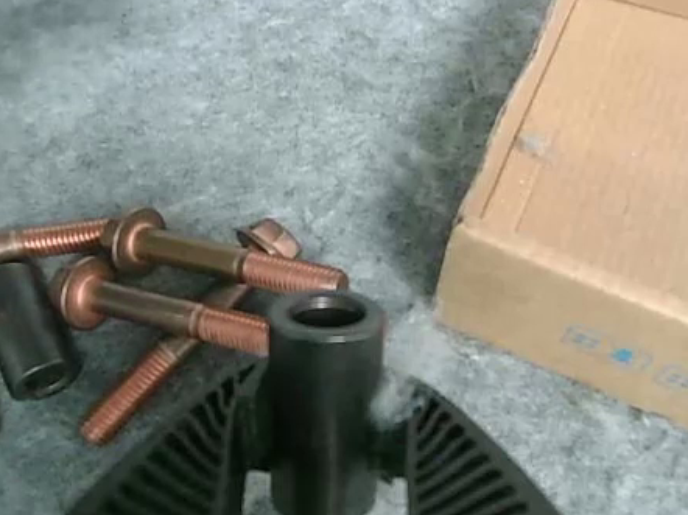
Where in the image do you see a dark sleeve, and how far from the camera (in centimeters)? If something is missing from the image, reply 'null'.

<324, 343>, 11.0 cm

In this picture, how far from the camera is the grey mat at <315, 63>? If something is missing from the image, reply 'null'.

roughly 24.4 cm

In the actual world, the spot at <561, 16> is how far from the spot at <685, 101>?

roughly 5.3 cm

